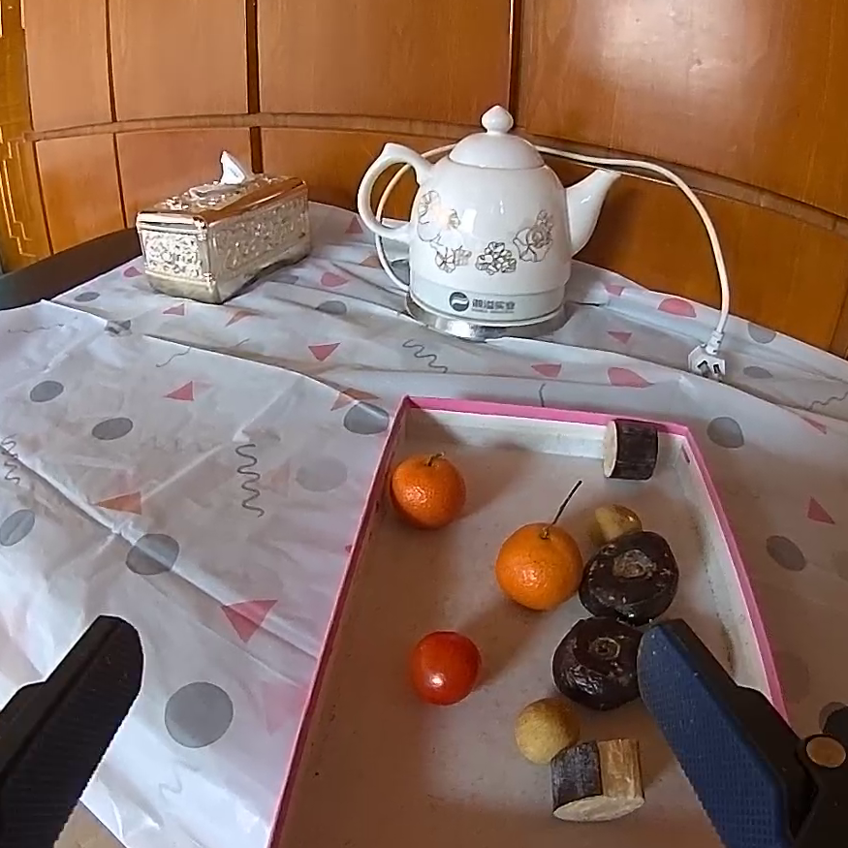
As for the red tomato at (443,669) and the patterned tissue box at (225,246), the farther away is the patterned tissue box.
For the red tomato at (443,669), the width is 27 millimetres.
Between the patterned tissue box at (225,246) and the pink-rimmed tray at (335,643), the distance is 453 millimetres.
The distance between the lens and the white electric kettle at (485,235) is 456 millimetres.
